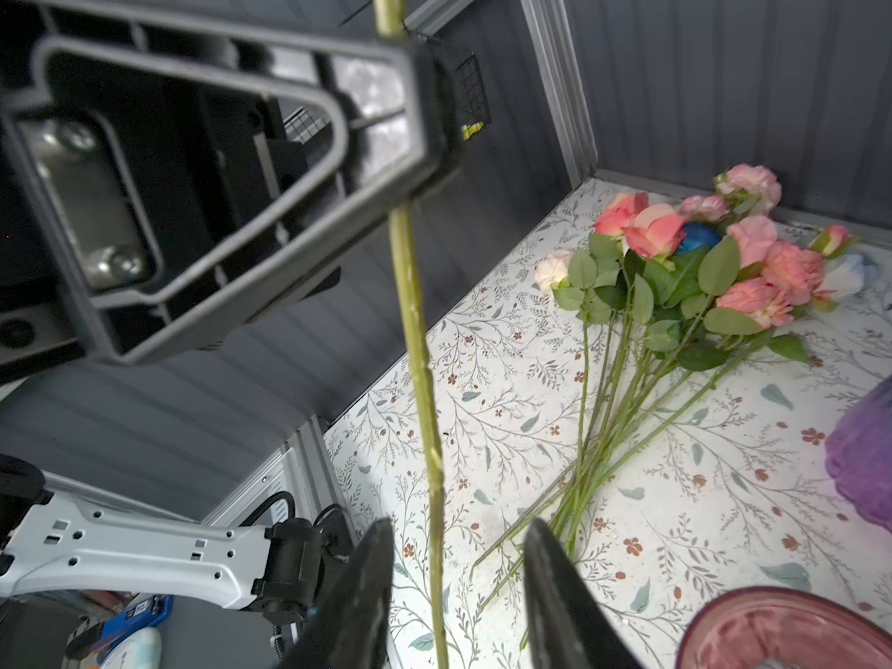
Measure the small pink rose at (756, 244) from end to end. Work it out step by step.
True span ≈ 4.4 cm
Edge pixels: (746, 218), (763, 260)
Apparent span = √((763 − 746)² + (260 − 218)²) = 45 px
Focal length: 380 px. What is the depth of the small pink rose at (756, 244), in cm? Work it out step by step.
Distance from the camera = focal length × true span ÷ apparent span = 380 × 4.4 ÷ 45 = 37.2 cm
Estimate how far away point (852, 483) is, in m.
0.30
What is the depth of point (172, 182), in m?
0.07
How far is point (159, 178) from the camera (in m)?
0.07
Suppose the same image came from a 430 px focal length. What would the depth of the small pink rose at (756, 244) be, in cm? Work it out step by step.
Distance from the camera = focal length × true span ÷ apparent span = 430 × 4.4 ÷ 45 = 42.0 cm
